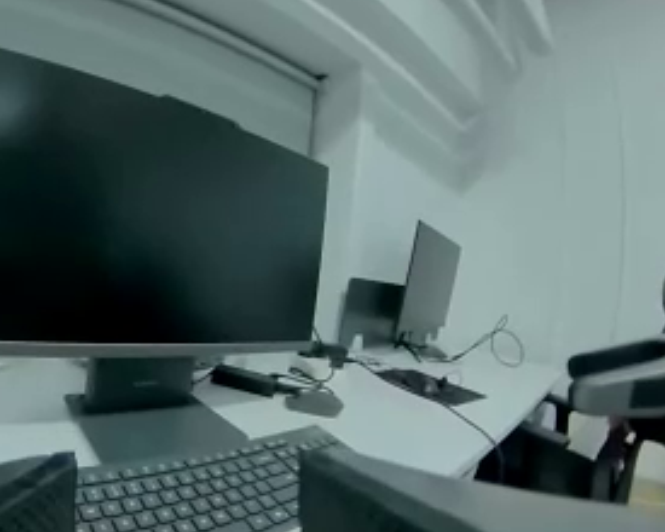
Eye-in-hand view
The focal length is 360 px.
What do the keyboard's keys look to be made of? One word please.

Plastic

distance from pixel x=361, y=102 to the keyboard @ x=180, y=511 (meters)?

1.38

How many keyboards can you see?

Just one

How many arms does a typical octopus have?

Eight arms

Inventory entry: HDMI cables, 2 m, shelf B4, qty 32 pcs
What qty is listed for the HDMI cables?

32 pcs

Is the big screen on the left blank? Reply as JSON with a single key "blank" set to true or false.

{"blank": true}

